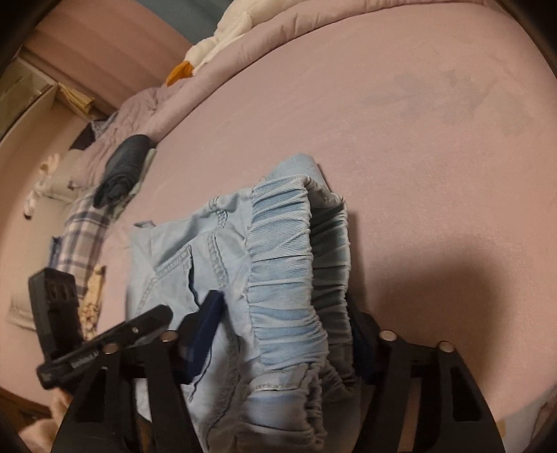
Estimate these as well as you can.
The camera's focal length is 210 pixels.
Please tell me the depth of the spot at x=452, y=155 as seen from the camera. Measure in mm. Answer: 88
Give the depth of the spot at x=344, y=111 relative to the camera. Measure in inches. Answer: 6.0
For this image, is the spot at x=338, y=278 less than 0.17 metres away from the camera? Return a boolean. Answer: True
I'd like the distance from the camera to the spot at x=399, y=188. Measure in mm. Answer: 104
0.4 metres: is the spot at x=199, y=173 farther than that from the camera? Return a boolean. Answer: False
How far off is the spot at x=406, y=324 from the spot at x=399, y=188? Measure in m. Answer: 0.073
